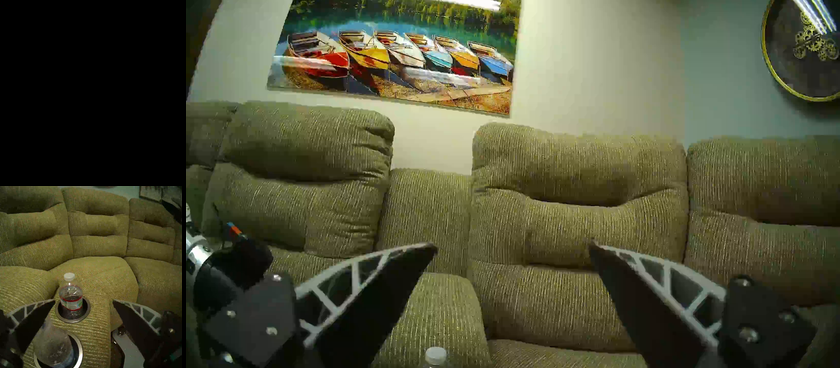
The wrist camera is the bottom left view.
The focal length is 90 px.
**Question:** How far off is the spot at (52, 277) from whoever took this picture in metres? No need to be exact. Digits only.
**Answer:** 0.31

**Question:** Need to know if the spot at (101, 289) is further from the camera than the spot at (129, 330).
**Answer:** yes

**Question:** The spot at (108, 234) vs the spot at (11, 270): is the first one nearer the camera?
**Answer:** no

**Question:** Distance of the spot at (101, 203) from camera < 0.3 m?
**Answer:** no

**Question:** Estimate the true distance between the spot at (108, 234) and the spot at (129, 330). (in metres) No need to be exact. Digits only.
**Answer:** 0.95

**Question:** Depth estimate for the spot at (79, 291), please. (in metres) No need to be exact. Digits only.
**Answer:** 0.23

